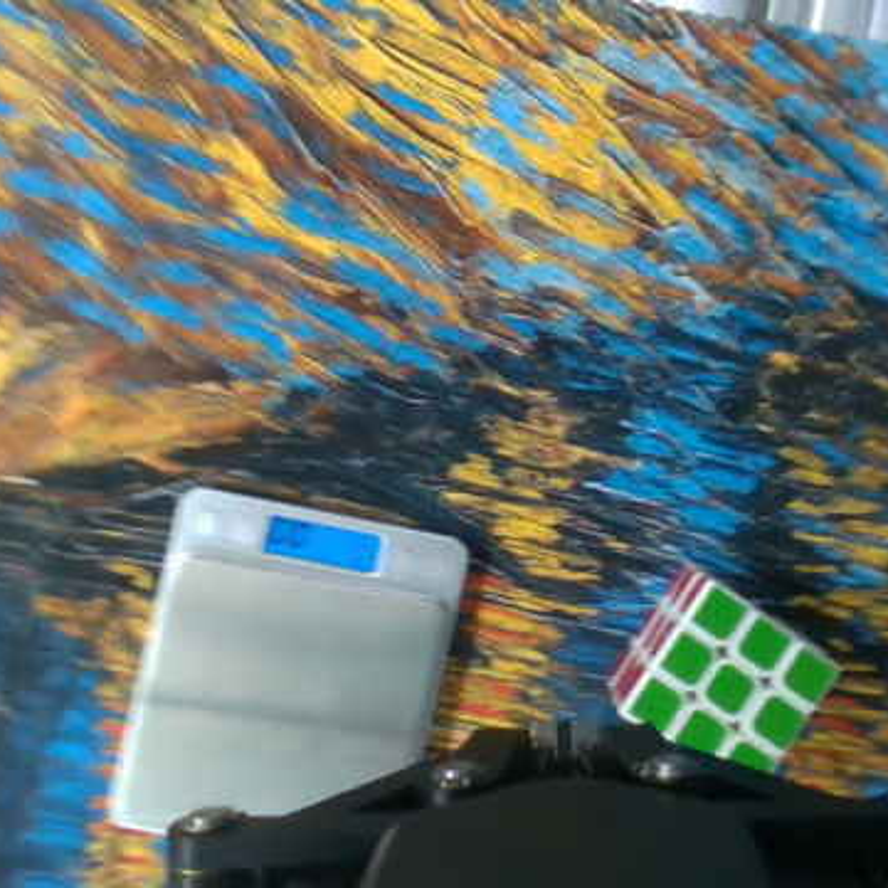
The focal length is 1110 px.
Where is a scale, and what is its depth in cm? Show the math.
Position in the image: (312, 595)
Edge pixels: (144, 650), (433, 715)
Span in pixels = √((433 − 144)² + (715 − 650)²) = 296 px
True span ≈ 10.7 cm
Depth = focal length × true span / span in pixels = 1110 × 10.7 / 296 = 40.1 cm
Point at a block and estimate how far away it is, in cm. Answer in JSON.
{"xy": [721, 679], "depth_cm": 37.7}
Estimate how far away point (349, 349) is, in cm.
42.1
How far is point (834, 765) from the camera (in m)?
0.435
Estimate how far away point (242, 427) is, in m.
0.419
